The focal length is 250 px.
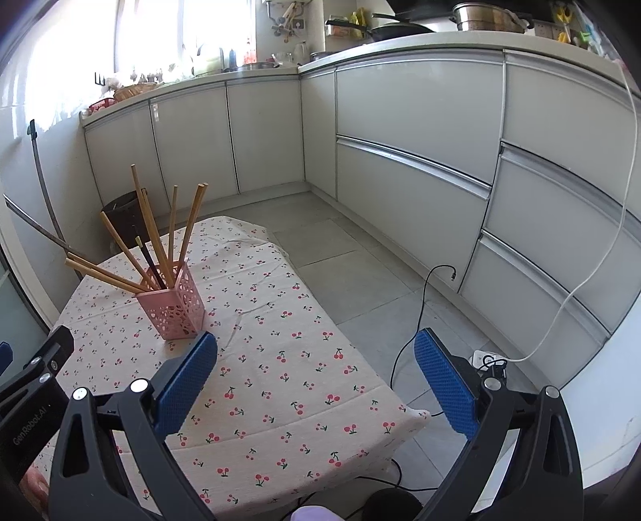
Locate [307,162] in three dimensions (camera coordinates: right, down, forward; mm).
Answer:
(-54, -596, 1345)

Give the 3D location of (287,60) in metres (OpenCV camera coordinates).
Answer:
(-0.196, -1.372, 1.225)

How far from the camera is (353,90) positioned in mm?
745

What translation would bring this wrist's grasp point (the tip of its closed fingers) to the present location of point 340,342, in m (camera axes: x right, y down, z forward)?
(0.032, 0.071, 0.203)

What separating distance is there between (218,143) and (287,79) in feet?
1.667

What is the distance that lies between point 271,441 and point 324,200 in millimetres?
1300

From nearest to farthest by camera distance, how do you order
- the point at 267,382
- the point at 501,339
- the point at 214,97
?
the point at 267,382 < the point at 501,339 < the point at 214,97

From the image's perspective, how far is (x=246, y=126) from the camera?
1.117 metres

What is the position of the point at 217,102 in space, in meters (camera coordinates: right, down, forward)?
(-0.497, -0.818, 0.976)

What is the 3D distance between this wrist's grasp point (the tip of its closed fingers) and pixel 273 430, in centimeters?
18.9

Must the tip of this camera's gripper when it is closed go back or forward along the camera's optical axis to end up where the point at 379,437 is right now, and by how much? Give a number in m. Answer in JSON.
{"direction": "forward", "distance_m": 0.090}

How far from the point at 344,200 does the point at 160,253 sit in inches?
36.64

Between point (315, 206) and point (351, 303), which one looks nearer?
point (351, 303)

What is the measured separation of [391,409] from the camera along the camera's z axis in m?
0.245

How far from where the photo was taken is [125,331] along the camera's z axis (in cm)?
33.7

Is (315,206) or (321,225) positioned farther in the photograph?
(315,206)

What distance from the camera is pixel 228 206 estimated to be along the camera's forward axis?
4.384 ft

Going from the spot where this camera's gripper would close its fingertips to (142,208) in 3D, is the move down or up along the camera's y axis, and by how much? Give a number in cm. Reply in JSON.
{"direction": "up", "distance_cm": 9.3}

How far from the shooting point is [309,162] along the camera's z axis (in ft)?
4.293

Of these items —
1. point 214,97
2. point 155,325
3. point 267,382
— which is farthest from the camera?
point 214,97

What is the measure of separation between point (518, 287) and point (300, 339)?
504 mm

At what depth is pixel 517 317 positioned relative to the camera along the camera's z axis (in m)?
0.441

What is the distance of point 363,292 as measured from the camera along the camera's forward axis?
789 mm

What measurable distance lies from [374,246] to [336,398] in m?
0.807

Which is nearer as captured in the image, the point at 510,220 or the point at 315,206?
the point at 510,220

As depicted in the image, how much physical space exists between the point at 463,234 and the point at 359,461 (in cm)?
57.1

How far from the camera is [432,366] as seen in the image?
8.7 centimetres
